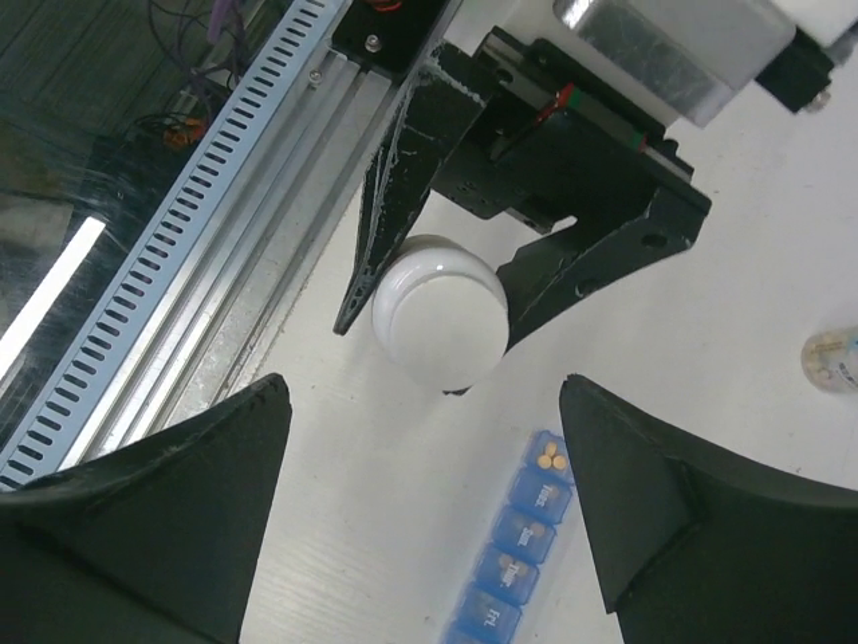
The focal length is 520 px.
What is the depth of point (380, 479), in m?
0.373
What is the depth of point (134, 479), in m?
0.076
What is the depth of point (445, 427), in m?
0.385
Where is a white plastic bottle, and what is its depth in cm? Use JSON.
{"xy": [829, 354], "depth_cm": 39.7}
